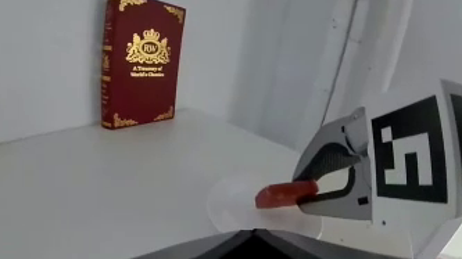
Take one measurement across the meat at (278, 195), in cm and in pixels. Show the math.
Physical span ≈ 7.1 cm
Edge pixels: (254, 199), (317, 191)
Span in pixels = √((317 − 254)² + (199 − 191)²) = 64 px
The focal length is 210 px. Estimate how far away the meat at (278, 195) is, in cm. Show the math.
Distance from the camera = focal length × physical span / span in pixels = 210 × 7.1 / 64 = 23.3 cm
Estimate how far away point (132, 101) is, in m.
0.410
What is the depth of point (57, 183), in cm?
21.5
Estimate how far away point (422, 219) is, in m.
0.089
